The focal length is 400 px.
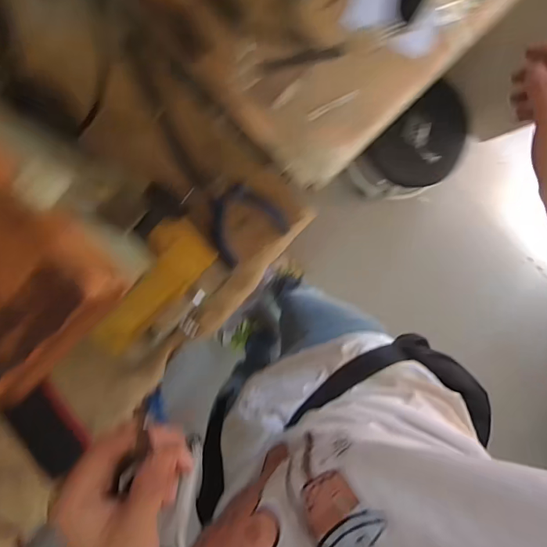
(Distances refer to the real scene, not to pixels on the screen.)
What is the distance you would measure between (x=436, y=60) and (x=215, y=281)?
1.093 ft

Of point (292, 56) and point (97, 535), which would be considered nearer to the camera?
point (97, 535)

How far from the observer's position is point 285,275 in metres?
1.20

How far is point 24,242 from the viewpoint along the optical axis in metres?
0.21

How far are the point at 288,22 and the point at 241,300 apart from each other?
0.32 meters

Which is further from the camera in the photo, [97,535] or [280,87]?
[280,87]

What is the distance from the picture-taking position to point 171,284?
44.7 cm

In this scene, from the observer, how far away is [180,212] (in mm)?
425

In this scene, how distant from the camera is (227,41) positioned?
1.240 ft

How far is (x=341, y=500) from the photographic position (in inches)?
8.42

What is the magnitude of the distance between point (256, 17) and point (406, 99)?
16.4 centimetres

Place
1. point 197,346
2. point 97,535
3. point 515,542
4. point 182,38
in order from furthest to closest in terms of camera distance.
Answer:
1. point 197,346
2. point 182,38
3. point 97,535
4. point 515,542

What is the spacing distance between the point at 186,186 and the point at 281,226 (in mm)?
131

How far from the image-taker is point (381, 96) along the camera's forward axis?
39.7cm

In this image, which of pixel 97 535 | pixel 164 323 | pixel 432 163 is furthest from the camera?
pixel 432 163

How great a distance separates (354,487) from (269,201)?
14.59 inches

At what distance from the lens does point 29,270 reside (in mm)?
216

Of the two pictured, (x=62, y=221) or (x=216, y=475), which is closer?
(x=62, y=221)

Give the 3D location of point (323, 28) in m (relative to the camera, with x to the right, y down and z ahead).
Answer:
(0.047, -0.231, 0.377)

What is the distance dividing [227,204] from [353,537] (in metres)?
0.40

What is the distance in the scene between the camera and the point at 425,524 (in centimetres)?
18.6

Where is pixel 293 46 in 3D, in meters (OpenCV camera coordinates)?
(0.019, -0.214, 0.377)

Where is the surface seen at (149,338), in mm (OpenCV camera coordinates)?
(-145, 76, 469)
